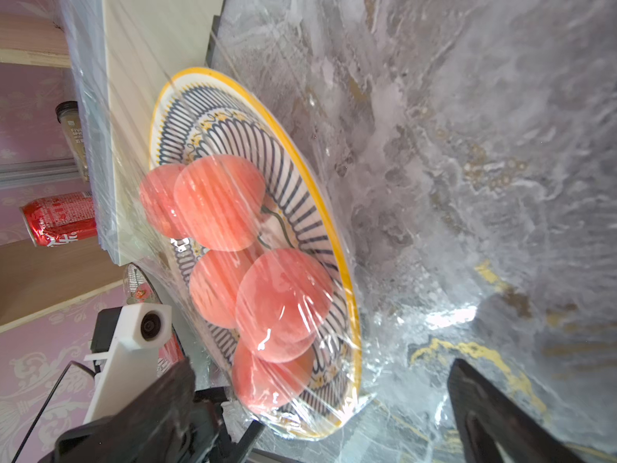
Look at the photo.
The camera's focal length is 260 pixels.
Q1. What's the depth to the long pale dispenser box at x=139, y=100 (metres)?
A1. about 0.163 m

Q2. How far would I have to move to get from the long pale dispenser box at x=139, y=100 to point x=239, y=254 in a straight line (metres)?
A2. about 0.110 m

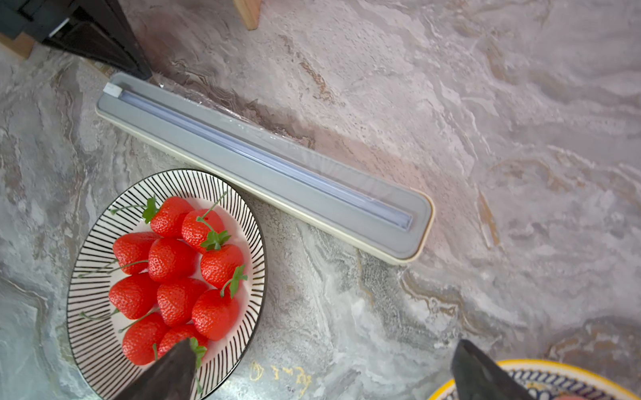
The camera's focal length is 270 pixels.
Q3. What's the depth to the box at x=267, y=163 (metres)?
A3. about 0.233 m

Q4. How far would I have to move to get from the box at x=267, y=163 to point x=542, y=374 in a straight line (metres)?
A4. about 0.252 m

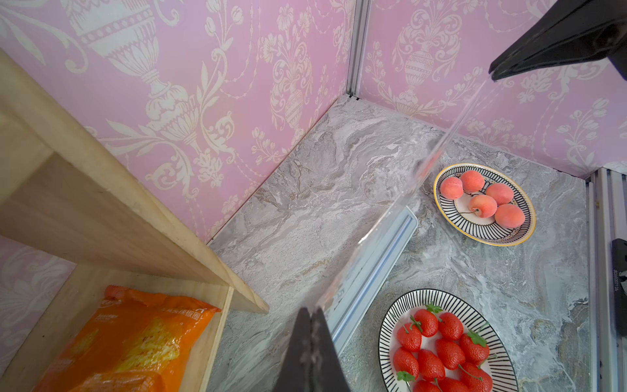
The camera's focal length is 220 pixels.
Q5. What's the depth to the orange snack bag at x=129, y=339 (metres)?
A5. about 0.180 m

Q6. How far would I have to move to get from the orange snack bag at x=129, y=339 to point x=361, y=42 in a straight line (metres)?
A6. about 0.829 m

